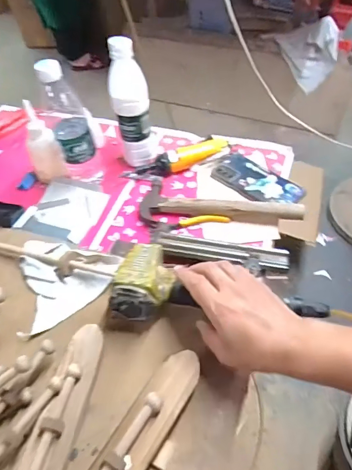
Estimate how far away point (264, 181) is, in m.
0.69
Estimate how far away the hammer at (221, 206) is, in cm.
67.5
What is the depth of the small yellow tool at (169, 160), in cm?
73.5
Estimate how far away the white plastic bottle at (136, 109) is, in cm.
68.4
